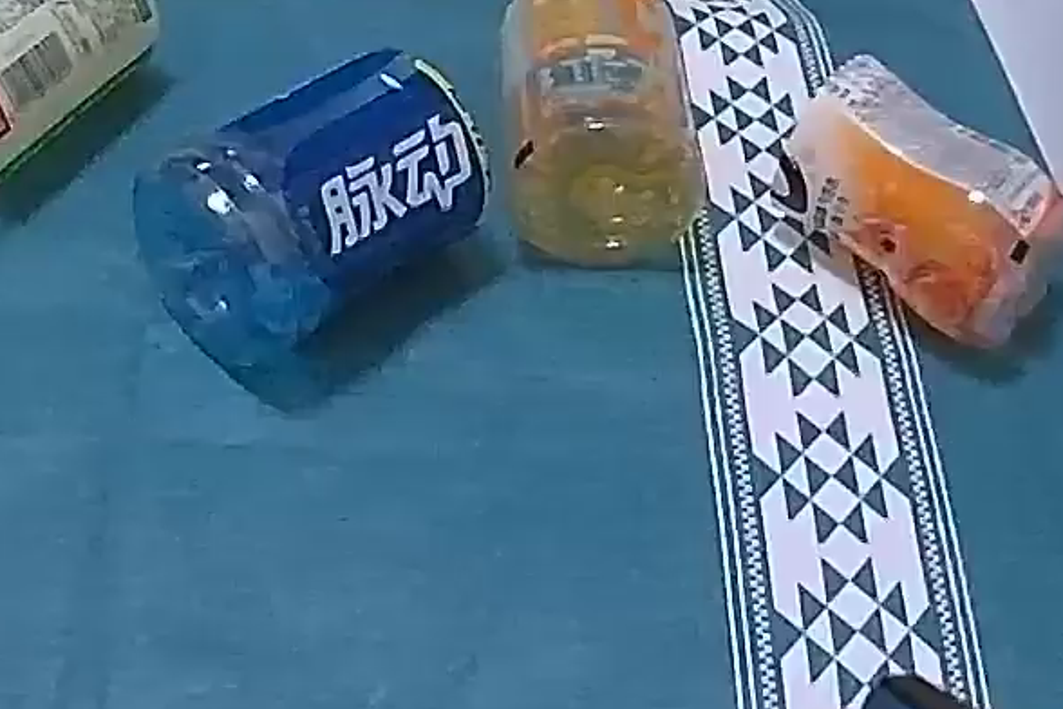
[request] If the arm on the image's left takes whichever of the two is further left, which does it take, the yellow cup near <601, 118> or the orange cup near <931, 199>?
[reply] The yellow cup
[request] If the gripper were directly over the green-white label near <9, 76> but should be over the blue cup near <320, 226>, which way should it shift to correct the error, right or left?
[reply] Right
[request] To widen the gap between the green-white label near <9, 76> and the blue cup near <320, 226> by moving only the blue cup near <320, 226>, should it be shoved right or left in the image?
[reply] Right
[request] If a gradient fades the image to black at its bottom edge, which of the yellow cup near <601, 118> or the blue cup near <320, 226> would be dimmed more?
[reply] The blue cup
[request] Should I advise someone starting from the orange cup near <931, 199> to search to the left in the image for the yellow cup near <601, 118>?
[reply] Yes
